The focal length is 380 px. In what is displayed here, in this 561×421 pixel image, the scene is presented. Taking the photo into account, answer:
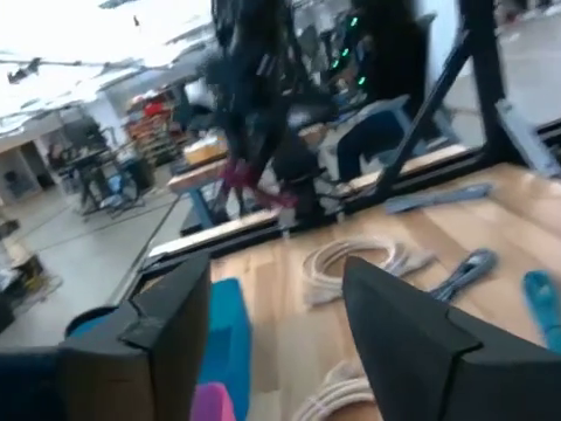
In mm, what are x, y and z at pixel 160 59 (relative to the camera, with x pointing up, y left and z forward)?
(1965, 1562, 4796)

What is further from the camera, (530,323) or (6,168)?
(6,168)

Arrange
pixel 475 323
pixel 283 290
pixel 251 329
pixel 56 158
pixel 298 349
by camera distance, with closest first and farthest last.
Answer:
pixel 475 323, pixel 298 349, pixel 251 329, pixel 283 290, pixel 56 158

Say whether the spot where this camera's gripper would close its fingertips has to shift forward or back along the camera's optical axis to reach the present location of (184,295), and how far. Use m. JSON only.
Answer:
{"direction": "back", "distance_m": 0.032}

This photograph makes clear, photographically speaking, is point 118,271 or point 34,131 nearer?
point 118,271

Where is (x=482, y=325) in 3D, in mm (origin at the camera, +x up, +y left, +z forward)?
(-20, -35, 70)

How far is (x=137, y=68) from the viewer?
4767 mm

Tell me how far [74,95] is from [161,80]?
1.146 metres

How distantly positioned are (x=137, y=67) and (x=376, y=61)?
11.713ft

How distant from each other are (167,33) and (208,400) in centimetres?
520.2

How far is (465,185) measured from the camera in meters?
0.716

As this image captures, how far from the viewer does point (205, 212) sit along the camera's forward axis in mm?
1983

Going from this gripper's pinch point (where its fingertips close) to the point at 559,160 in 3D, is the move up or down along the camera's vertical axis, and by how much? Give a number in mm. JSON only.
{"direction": "up", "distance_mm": 114}

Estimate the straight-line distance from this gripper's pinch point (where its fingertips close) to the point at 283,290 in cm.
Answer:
47.7

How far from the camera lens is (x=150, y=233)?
3.930 m

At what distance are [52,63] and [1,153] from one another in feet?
4.359

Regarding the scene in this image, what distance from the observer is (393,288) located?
0.280ft

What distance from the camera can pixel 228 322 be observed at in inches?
20.94

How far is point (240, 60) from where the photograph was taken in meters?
0.385

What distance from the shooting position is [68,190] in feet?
16.102

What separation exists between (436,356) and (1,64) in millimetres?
5766

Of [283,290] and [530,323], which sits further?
[283,290]

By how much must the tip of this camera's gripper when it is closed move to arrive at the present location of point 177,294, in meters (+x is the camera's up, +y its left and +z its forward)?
(0.002, 0.022, -0.032)

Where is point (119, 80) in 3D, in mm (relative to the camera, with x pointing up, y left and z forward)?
(1699, 2098, 4763)

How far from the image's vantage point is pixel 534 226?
0.519m

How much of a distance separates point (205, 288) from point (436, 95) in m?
0.728

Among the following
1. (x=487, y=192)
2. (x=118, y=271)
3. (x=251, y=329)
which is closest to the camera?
(x=251, y=329)
